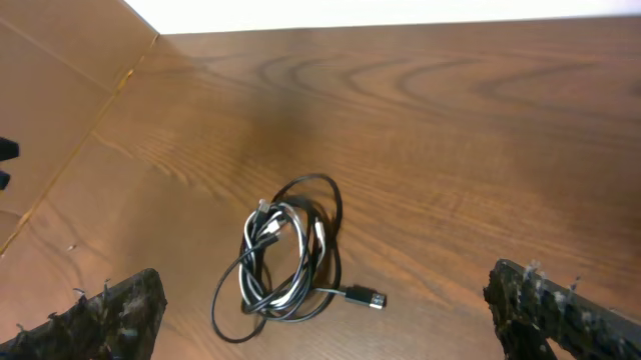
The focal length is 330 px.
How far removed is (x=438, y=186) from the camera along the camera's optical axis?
350 mm

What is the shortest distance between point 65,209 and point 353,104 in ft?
2.314

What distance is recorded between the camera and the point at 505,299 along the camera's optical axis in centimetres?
8.7

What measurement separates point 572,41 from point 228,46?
0.600 m

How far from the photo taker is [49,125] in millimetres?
820

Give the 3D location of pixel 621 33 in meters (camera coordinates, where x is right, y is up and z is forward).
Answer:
(0.308, 0.147, 0.327)

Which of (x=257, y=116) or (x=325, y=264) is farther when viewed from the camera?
(x=257, y=116)

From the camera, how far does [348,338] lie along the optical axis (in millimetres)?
326

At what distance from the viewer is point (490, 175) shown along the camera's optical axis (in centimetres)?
32.9

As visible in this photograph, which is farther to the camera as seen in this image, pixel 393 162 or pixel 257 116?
pixel 257 116

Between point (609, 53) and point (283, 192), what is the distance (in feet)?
1.274

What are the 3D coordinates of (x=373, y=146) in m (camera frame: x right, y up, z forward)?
(0.070, 0.041, 0.411)

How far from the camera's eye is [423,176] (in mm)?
363

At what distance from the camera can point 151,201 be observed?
1.925 feet

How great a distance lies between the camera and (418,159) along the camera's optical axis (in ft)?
1.229

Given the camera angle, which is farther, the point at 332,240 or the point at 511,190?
the point at 332,240

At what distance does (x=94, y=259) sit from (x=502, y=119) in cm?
69.2

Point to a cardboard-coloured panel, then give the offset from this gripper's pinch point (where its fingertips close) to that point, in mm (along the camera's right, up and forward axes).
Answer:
[50, 110], offset (-674, 207, 718)
